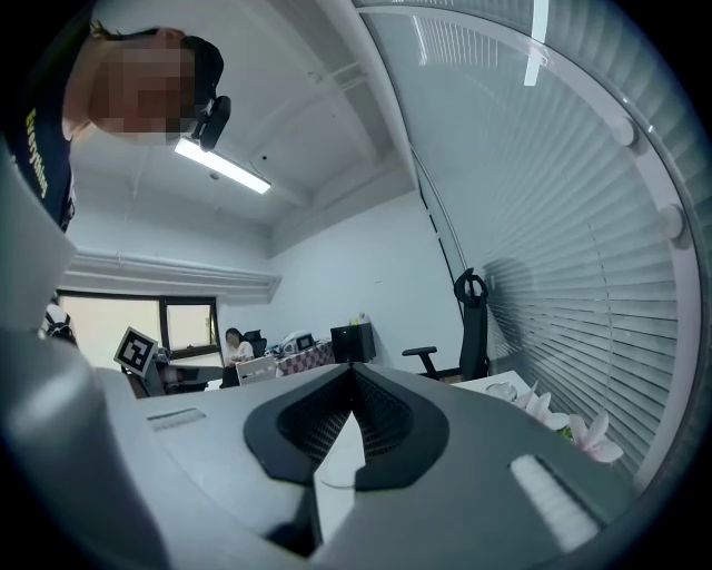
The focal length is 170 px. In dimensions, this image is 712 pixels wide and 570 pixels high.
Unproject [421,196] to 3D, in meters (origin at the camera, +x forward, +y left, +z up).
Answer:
(2.066, -0.880, 1.157)

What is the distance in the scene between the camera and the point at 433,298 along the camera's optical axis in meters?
1.967

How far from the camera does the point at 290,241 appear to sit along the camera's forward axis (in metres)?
3.162

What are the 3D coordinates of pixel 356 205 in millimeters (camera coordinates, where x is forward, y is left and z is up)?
(2581, -1, 1230)

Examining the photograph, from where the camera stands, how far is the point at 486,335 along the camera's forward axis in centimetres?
51.0

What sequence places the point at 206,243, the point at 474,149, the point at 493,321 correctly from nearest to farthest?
the point at 474,149, the point at 493,321, the point at 206,243

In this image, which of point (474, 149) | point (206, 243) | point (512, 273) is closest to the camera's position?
point (474, 149)

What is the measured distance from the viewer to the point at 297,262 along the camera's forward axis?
9.790 ft

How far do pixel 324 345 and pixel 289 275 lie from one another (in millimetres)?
1611

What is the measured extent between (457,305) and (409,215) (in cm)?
132.9

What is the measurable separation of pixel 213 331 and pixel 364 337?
2.636 metres

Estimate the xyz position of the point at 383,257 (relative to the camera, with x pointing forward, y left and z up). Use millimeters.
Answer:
(2288, -370, 328)

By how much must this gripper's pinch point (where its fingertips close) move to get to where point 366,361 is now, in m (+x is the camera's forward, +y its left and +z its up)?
(1.777, -0.127, -0.897)

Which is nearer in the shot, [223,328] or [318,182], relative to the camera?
[223,328]

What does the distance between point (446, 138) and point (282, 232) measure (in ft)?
11.304

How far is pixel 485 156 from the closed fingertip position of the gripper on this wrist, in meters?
0.623

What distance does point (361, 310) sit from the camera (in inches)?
93.50

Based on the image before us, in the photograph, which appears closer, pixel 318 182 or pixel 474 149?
pixel 474 149

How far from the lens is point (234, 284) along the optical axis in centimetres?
265.9

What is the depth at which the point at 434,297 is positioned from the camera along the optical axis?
1.961 meters

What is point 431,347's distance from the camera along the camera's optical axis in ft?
3.496

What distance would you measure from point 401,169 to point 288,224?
2.383 meters

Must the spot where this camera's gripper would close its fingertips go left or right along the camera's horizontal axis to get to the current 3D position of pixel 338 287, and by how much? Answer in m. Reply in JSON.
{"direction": "left", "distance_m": 0.264}

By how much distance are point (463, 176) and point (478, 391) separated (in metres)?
0.811

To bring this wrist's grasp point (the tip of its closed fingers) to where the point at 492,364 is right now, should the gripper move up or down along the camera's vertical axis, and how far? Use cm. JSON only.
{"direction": "down", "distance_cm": 47.4}

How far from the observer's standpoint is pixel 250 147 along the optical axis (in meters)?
1.685

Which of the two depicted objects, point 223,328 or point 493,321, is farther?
point 223,328
